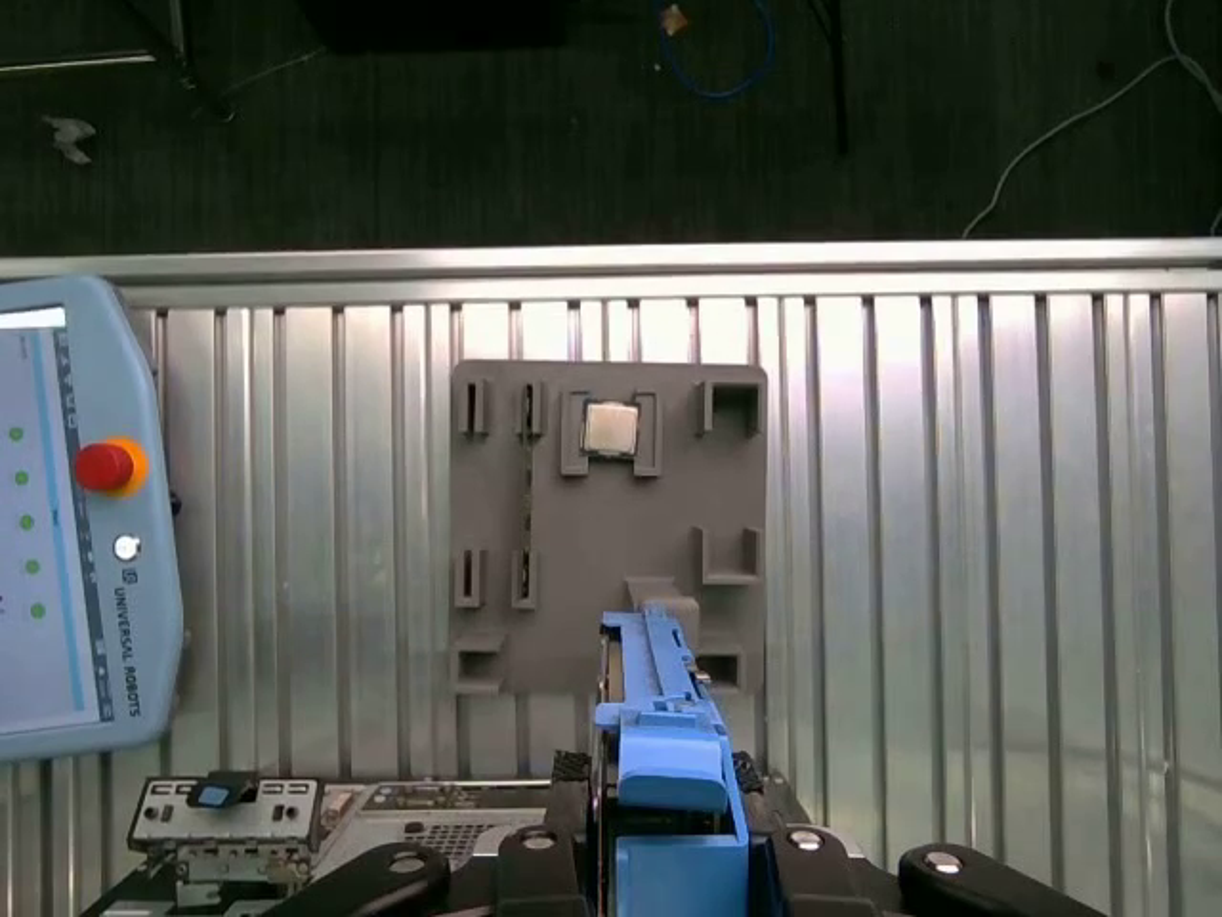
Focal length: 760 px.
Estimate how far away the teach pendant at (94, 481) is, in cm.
46.8
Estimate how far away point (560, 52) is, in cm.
133.7
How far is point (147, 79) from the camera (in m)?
1.320
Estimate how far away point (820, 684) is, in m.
0.505
